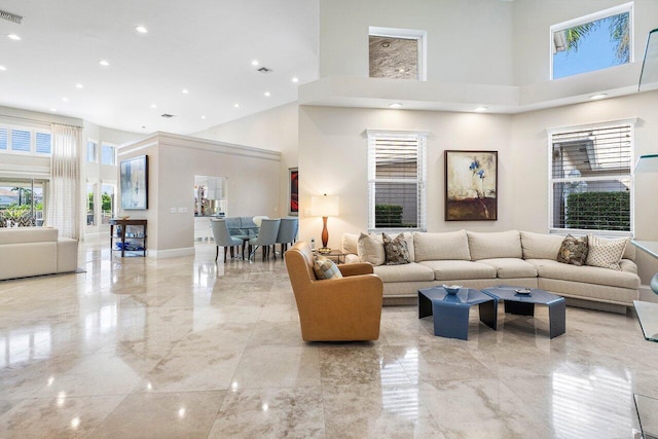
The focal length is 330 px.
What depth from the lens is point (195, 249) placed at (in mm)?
9414

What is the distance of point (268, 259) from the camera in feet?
26.1

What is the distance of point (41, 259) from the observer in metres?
5.70

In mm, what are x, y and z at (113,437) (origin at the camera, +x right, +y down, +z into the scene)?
(-1159, 1173, 1773)

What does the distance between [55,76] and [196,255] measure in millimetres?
5449

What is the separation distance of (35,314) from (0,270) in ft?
7.97

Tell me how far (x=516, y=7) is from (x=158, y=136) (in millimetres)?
7771

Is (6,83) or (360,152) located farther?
(6,83)

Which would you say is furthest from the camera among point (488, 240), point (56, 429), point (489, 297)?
point (488, 240)

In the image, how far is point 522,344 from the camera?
3.04 meters

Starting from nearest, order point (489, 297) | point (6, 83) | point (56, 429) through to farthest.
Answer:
point (56, 429) → point (489, 297) → point (6, 83)

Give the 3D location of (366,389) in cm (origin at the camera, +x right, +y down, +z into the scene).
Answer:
(26, 116, 226)

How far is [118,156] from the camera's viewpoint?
31.5 ft

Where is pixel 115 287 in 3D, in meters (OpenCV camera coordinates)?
(-3.30, 1.05, 5.10)

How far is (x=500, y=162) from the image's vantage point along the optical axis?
5602 millimetres

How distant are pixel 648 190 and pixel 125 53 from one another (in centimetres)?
938

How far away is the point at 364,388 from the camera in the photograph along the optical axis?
2.27 metres

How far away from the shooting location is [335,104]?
202 inches

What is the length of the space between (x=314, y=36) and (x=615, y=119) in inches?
201

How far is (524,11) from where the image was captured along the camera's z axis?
5484 mm

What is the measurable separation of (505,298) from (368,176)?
2808mm

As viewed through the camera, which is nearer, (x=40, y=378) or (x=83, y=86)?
(x=40, y=378)

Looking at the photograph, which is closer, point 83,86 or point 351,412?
point 351,412
